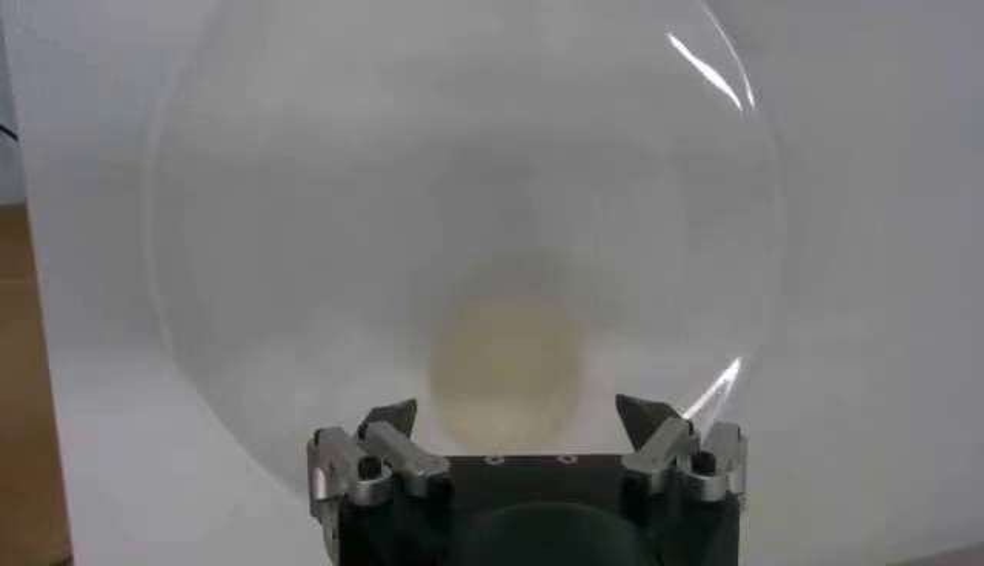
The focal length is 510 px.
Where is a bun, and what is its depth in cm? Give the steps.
Pixel: (509, 368)
Edges: (428, 375), (580, 375)
Span in the image = 580 - 428 = 152 px
Actual span ~ 8.4 cm
Depth = focal length * actual span / span in the image = 510 * 8.4 / 152 = 28.2 cm
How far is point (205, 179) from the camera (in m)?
0.220
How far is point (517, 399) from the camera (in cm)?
27.6
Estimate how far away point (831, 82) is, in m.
0.303
